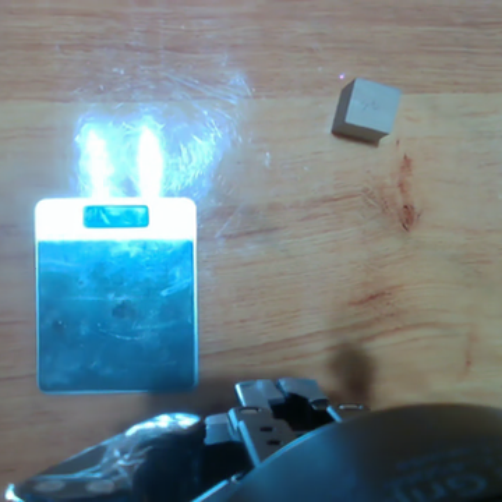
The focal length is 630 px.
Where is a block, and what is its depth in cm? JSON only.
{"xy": [368, 98], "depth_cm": 39.8}
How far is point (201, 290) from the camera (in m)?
0.423
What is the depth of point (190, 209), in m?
0.417
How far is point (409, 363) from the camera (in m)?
0.427
